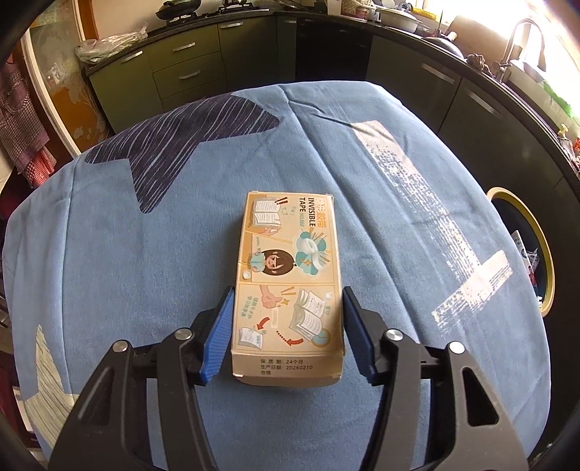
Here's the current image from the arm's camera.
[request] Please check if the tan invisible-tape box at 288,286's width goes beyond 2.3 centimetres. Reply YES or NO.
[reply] YES
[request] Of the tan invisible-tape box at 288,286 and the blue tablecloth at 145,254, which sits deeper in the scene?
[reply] the blue tablecloth
